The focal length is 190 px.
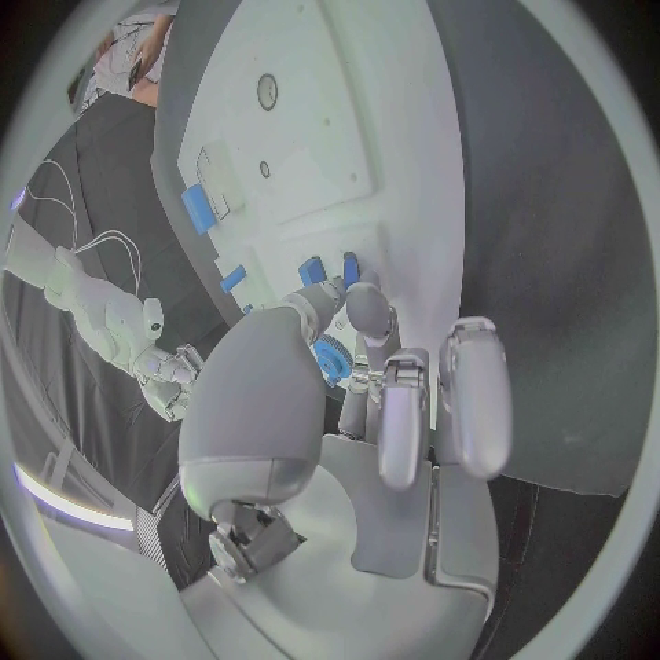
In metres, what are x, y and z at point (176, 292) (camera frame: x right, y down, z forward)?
(-0.892, -0.180, 0.840)

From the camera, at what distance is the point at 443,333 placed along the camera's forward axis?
13.1 cm

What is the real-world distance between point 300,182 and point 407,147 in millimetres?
76

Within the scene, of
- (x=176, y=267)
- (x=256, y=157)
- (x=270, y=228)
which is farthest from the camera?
(x=176, y=267)

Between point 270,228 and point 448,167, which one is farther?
point 270,228

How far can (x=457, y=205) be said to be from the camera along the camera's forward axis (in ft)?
0.253

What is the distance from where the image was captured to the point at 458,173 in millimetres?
68

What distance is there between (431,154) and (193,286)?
4.019 ft

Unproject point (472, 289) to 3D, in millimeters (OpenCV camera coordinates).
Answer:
(88, -22, 99)

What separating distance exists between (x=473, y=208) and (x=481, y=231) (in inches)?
0.46

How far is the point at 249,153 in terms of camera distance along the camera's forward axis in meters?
0.127

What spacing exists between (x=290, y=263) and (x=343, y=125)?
12.4cm

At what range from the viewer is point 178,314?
2.847ft

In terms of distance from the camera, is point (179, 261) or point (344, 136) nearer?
point (344, 136)

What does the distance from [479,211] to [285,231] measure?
6.16 inches

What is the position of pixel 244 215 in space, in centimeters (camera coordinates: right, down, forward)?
(-10.6, -11.0, 19.1)

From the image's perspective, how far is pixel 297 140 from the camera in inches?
3.85

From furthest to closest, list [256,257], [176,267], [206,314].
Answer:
[206,314], [176,267], [256,257]

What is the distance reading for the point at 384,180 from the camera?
0.303 ft

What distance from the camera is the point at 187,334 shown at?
94.1 cm

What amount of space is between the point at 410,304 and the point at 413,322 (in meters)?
0.015

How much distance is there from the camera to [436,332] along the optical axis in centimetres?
13.5
